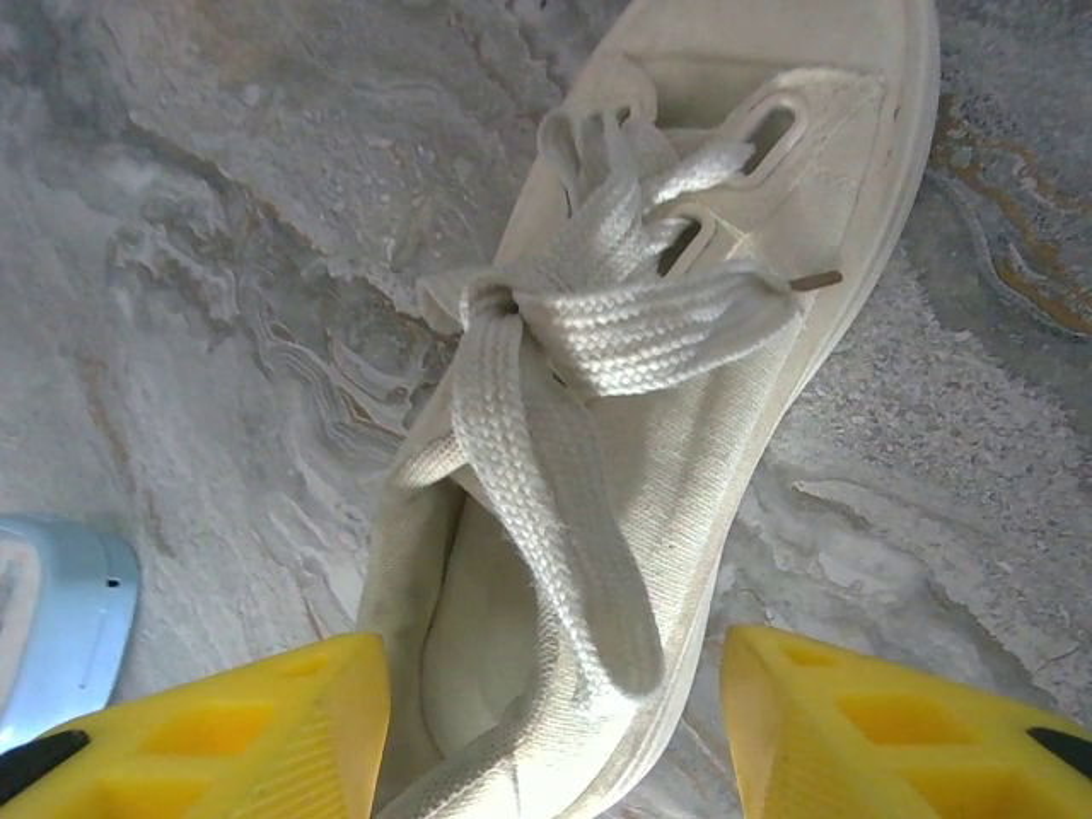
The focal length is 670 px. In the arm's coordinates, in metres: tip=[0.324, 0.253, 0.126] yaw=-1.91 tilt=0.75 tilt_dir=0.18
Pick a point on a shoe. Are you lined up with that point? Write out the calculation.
Shoe: at (683, 429)
Spot straight below the gripper: (612, 639)
Offset right in the image ≈ 0.009 m
Offset up in the image ≈ 0.038 m
Image right, in the arm's axes = (cos(yaw), sin(yaw)) = (cos(-1.91), sin(-1.91)) = (-0.333, -0.943)
Image up, in the arm's axes = (-sin(yaw), cos(yaw)) = (0.943, -0.333)
Move = offset right × image right + offset up × image up = 0.009 × (-0.333, -0.943) + 0.038 × (0.943, -0.333) = (0.033, -0.021) m
Goal = tip + move = (0.324, 0.253) + (0.033, -0.021) = (0.357, 0.232) m
Distance to move = √(0.033² + (-0.021)²) = 0.039 m
Lined up (within 0.02 m)? 0.039 ≥ 0.02, so no
